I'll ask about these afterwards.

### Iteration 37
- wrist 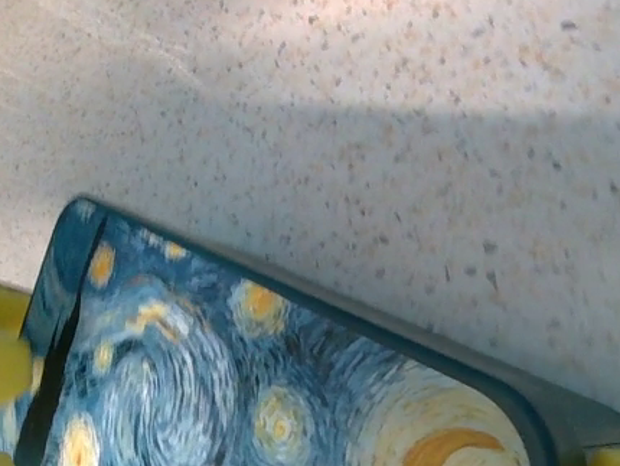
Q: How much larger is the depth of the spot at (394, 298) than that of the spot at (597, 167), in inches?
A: about 1.2 inches
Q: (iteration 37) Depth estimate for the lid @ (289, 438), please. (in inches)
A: about 4.2 inches

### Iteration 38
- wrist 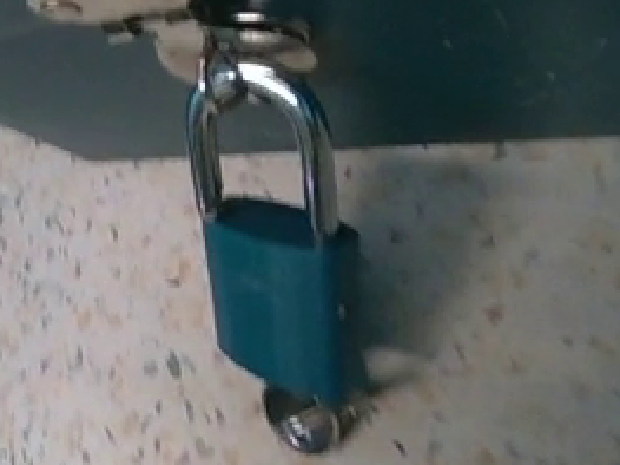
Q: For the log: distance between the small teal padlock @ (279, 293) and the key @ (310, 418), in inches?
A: about 1.0 inches
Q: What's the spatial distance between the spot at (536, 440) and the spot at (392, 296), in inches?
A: about 1.2 inches
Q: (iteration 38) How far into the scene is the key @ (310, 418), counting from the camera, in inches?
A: about 5.6 inches
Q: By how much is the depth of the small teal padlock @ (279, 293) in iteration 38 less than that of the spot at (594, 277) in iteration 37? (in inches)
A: 0.9 inches
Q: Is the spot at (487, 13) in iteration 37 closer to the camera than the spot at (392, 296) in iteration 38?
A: nope
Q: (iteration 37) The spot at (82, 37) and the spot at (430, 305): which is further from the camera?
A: the spot at (82, 37)
